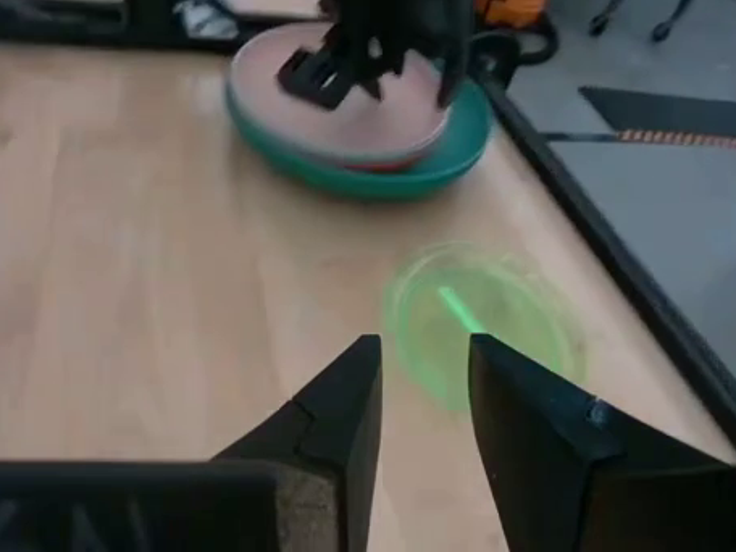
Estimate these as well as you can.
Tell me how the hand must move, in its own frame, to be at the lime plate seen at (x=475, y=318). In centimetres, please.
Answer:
right by 6.7 centimetres, then down by 12.0 centimetres, then forward by 26.0 centimetres
